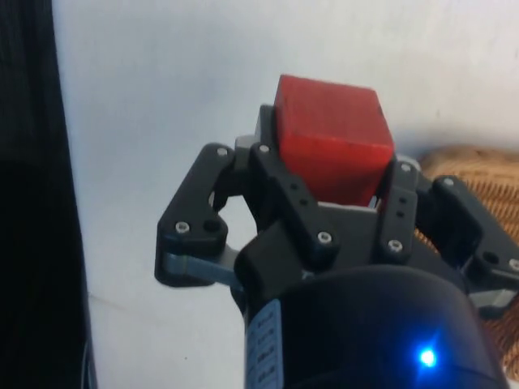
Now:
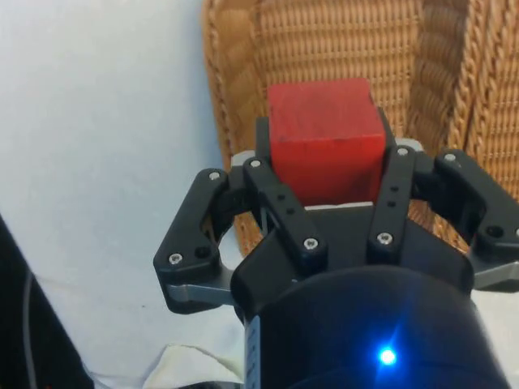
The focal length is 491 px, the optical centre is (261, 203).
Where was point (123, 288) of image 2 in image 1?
[175, 343]
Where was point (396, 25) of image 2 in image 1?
out of view
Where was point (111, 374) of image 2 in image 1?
out of view
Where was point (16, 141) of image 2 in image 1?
[141, 215]
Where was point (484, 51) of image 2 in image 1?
out of view
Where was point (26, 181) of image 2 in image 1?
[130, 247]
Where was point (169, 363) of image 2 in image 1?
out of view
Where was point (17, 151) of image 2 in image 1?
[137, 223]
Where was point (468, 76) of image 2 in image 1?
out of view
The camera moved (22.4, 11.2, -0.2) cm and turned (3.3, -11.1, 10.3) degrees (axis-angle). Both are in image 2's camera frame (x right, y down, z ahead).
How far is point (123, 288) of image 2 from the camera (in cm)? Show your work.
In image 1: (175, 343)
Lens distortion: small
Without the rotation = (175, 343) rotated by (-3.3, 11.1, -10.3) degrees = (299, 377)
Parallax in x = 299 - 123 = 176 px
Pixels from centre = 299 - 261 = 38 px
Depth = (focal length * move right - pixels from centre * move ahead) / parallax = (491 * 22.4 - 38 * (-0.2)) / 176 = (10998.4 - (-7.6)) / 176 = 11006 / 176 = 62.5 cm
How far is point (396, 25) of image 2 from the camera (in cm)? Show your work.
In image 1: out of view, so can't triangulate
Depth ≈ 39.7 cm
